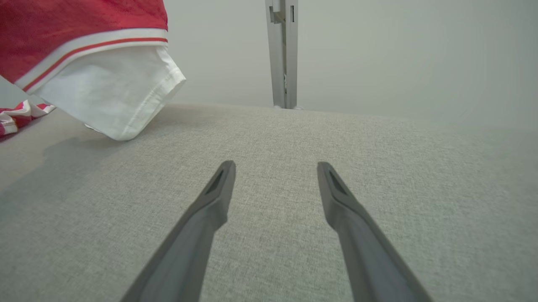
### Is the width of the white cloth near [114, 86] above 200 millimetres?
no

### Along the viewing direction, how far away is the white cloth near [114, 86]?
~0.240 metres

